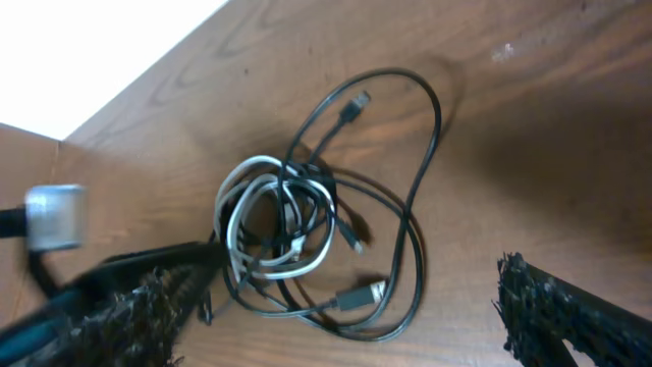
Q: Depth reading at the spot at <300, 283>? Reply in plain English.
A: Depth: 30.0 cm.
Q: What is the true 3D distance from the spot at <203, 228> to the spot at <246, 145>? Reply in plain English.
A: Estimated: 11.7 cm.
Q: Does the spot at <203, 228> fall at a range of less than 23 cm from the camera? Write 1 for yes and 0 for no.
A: 0
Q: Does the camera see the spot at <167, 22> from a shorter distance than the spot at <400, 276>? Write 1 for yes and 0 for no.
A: 0
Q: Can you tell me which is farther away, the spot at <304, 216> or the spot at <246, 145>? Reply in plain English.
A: That's the spot at <246, 145>.
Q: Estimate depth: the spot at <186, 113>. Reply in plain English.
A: Looks like 51.3 cm.
